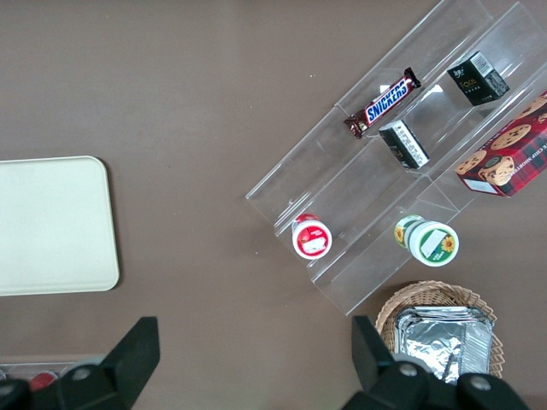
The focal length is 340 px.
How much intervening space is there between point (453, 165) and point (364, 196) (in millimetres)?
169

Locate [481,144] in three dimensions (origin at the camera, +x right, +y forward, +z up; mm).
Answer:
(281, 473, 80)

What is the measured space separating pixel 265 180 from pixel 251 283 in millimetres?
194

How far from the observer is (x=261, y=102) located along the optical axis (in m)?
0.585

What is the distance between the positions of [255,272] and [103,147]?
0.351 meters

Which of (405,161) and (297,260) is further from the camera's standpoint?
(297,260)

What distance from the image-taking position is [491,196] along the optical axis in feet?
1.977

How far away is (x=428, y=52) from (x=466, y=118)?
12.7cm

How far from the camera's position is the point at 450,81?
0.565m

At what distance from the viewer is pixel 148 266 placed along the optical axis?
629 mm

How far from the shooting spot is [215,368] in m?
0.657

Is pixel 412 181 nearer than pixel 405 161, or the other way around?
pixel 405 161

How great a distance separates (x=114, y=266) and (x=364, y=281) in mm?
448

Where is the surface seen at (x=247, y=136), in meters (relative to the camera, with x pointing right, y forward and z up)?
(-0.055, 0.593, 0.116)

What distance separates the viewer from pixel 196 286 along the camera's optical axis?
0.635 m

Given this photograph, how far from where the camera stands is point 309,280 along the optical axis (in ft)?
2.070

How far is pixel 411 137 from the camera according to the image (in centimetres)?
42.6

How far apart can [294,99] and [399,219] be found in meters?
0.271

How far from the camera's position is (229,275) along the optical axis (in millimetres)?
631

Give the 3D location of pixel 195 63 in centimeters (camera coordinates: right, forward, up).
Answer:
(-14.1, 57.6, 23.6)

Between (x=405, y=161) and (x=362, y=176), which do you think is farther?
(x=362, y=176)
